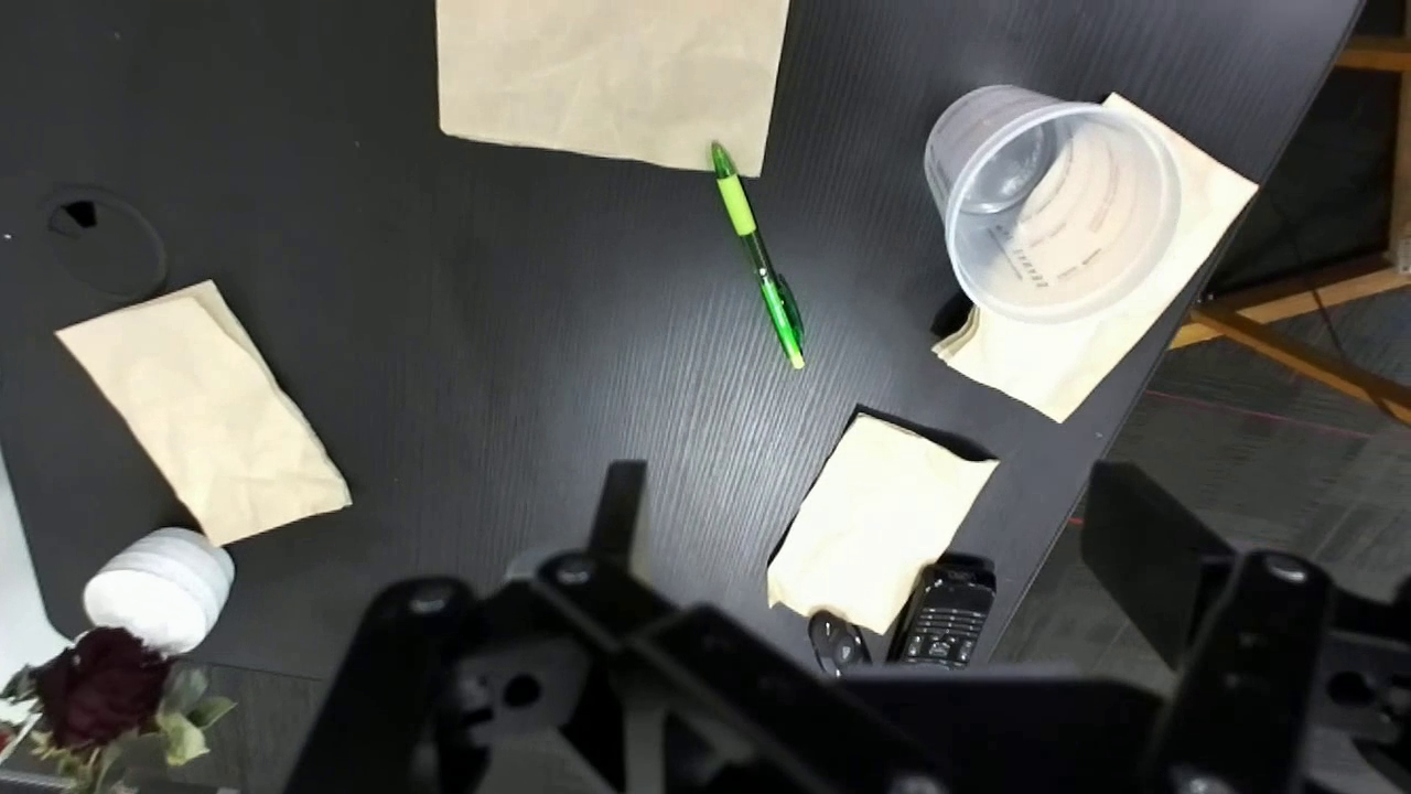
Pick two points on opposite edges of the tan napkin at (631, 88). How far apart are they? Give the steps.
Physical span ≈ 17.0 cm
Edge pixels: (438, 88), (774, 88)
Span in the image = 774 − 438 = 336 px
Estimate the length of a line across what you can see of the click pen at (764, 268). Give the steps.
Physical span ≈ 14.2 cm
Edge pixels: (713, 141), (804, 364)
Span in the image = √((804 − 713)² + (364 − 141)²) = 241 px
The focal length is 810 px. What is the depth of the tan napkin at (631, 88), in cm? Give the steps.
Depth = focal length × physical span ÷ span in the image = 810 × 17.0 ÷ 336 = 41.0 cm
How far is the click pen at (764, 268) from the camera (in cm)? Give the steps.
Depth = focal length × physical span ÷ span in the image = 810 × 14.2 ÷ 241 = 47.7 cm
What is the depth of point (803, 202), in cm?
43.9
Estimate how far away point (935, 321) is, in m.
0.476
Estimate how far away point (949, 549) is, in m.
0.572
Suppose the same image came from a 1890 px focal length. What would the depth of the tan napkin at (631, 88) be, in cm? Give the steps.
Depth = focal length × physical span ÷ span in the image = 1890 × 17.0 ÷ 336 = 95.6 cm
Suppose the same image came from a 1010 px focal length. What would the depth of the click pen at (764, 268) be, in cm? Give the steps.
Depth = focal length × physical span ÷ span in the image = 1010 × 14.2 ÷ 241 = 59.5 cm
